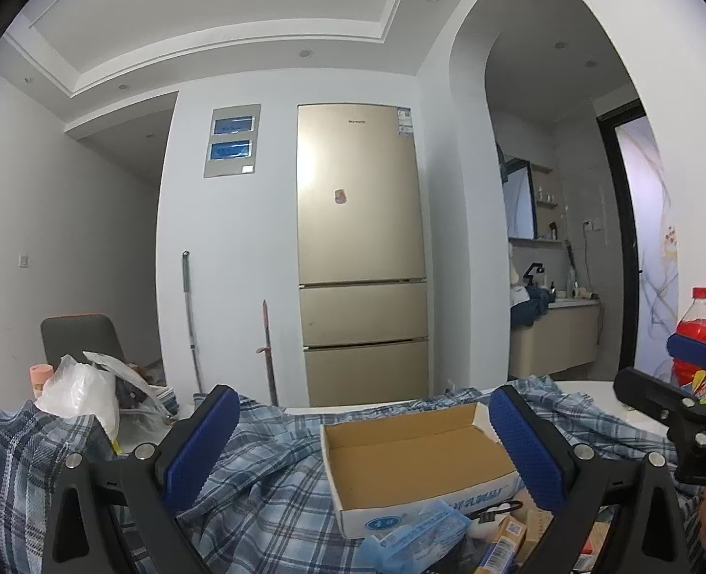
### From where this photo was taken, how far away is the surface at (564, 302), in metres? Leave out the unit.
1.376

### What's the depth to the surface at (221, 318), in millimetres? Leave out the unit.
1601

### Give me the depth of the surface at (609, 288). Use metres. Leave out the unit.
1.519

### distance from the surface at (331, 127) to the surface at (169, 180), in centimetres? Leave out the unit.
112.9

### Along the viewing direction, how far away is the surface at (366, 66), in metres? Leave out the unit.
1.673

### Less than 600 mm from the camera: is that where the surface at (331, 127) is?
No.

